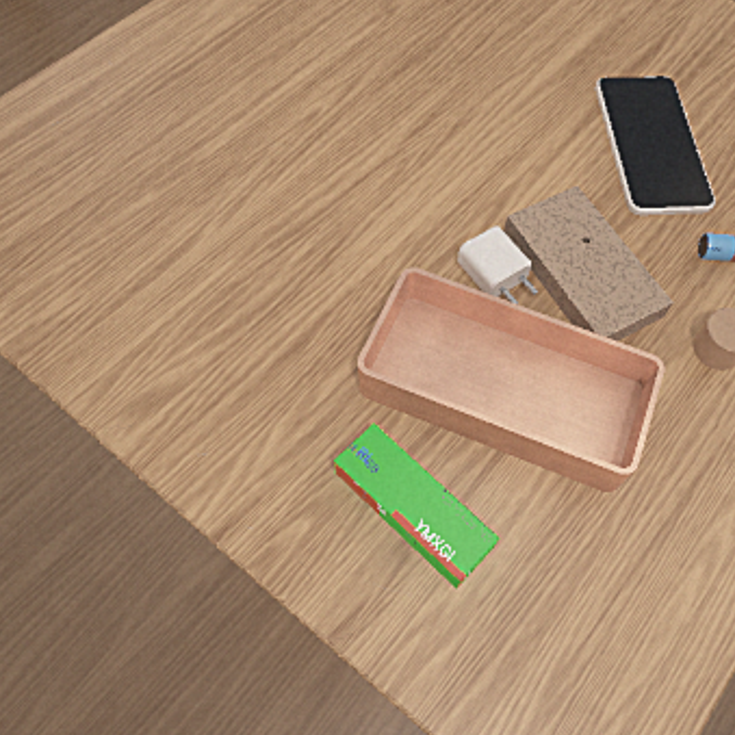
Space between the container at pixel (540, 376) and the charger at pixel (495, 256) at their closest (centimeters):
1.5 centimeters
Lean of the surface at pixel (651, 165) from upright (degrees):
90°
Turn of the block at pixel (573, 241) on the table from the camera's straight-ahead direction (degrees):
26°
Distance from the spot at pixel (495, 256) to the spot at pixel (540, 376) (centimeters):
9.7 centimeters
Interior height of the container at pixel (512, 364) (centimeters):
3.5 centimeters
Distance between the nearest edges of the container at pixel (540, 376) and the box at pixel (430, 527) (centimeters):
2.5 centimeters
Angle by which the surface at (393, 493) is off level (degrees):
0°
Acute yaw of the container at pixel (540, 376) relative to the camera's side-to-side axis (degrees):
24°
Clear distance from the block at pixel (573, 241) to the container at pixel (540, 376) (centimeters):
0.8 centimeters
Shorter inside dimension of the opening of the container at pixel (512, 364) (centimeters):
8.5 centimeters
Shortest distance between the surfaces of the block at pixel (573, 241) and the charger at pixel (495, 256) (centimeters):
0.7 centimeters
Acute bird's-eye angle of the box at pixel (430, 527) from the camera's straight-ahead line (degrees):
43°
